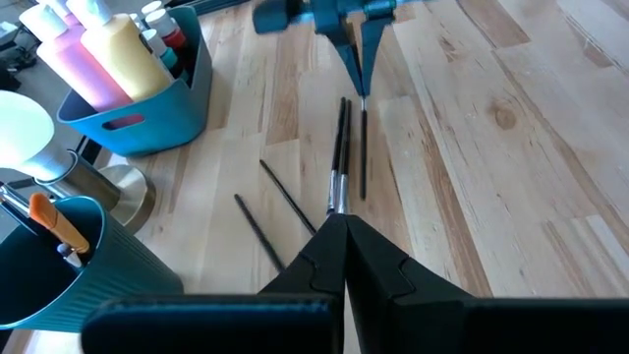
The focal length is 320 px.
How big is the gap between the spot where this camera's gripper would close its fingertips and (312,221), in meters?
0.17

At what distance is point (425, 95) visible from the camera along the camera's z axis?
1.091ft

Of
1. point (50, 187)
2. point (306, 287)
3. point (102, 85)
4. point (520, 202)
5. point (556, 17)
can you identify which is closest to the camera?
point (306, 287)

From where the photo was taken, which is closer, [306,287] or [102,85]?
[306,287]

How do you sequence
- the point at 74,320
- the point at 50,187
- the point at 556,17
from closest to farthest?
the point at 74,320 < the point at 50,187 < the point at 556,17

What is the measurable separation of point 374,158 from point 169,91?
0.22 metres

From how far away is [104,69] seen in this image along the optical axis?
1.027ft

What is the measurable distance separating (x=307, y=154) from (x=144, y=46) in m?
0.19

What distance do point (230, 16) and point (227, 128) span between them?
295mm

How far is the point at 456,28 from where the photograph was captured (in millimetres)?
386

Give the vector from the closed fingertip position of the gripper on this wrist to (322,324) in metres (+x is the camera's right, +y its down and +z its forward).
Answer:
(-0.009, -0.003, -0.075)

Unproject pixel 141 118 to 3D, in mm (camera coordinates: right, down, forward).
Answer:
(-186, -65, 336)

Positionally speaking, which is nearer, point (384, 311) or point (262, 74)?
point (384, 311)

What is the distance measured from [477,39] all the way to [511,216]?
0.757 feet

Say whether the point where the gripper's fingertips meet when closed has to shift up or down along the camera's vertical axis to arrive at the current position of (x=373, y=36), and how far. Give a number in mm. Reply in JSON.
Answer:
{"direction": "up", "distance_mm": 149}

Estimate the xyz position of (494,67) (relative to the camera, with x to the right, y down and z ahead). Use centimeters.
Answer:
(18.8, -11.8, 33.2)

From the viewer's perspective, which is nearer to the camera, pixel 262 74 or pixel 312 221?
pixel 312 221

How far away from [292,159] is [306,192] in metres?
0.04

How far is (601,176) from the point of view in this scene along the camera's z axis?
23.8cm

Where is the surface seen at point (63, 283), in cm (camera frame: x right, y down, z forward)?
(-18.0, 7.4, 22.4)

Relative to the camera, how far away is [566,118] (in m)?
0.28

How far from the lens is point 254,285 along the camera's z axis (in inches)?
10.07

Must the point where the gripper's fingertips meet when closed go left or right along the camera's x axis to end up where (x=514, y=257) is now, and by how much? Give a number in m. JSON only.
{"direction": "right", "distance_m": 0.128}

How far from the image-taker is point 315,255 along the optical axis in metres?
0.07

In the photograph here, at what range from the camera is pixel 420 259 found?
0.24 meters

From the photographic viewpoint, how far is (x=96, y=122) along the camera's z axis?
0.33 meters

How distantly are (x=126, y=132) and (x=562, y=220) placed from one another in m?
0.41
